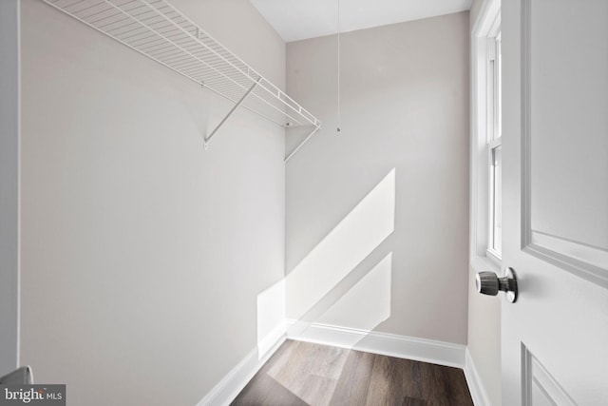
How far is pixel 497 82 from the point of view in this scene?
5.58 feet

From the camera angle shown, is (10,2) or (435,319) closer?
(10,2)

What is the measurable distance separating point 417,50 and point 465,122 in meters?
0.59

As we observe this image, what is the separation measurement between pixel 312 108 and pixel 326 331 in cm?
168

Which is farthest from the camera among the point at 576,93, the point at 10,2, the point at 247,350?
the point at 247,350

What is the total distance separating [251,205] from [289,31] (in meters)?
1.33

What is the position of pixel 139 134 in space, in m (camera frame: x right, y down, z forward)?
(-0.62, -0.26, 1.15)

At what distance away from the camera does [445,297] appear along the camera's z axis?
2.04 metres

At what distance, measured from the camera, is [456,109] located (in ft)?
6.54

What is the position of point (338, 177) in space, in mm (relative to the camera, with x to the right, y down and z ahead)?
(256, -190, 2270)

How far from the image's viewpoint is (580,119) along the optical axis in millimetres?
438

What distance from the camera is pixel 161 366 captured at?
127cm

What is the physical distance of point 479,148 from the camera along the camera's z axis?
1771 mm

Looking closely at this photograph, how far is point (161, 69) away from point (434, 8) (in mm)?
1723

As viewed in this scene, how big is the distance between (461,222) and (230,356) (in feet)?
5.38

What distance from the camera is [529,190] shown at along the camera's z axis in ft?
1.94

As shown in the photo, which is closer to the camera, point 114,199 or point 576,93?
point 576,93

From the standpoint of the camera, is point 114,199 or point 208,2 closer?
point 114,199

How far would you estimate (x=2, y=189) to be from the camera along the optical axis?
345 millimetres

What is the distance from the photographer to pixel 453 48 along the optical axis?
200 centimetres

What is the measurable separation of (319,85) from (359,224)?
109cm

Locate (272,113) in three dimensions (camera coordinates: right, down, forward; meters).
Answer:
(-0.23, -0.63, 2.18)

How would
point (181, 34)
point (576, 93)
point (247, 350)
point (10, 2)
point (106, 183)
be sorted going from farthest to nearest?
point (247, 350) > point (181, 34) > point (106, 183) > point (576, 93) > point (10, 2)
